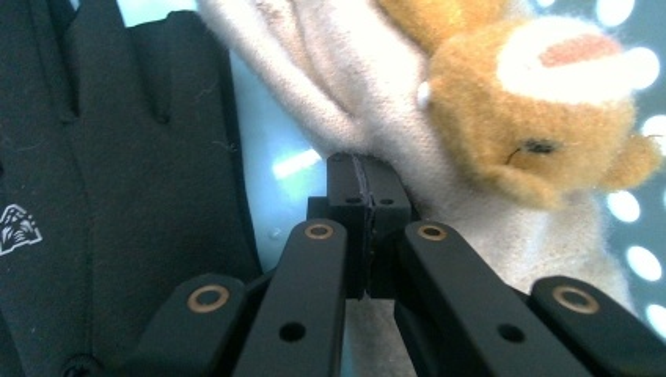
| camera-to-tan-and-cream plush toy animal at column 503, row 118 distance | 5.9 cm |
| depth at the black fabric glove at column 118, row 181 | 9.0 cm |
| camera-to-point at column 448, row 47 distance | 6.9 cm |
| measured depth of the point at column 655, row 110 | 7.3 cm |
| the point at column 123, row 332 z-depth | 8.8 cm |
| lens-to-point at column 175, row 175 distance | 9.1 cm |
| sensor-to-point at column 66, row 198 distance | 9.1 cm |
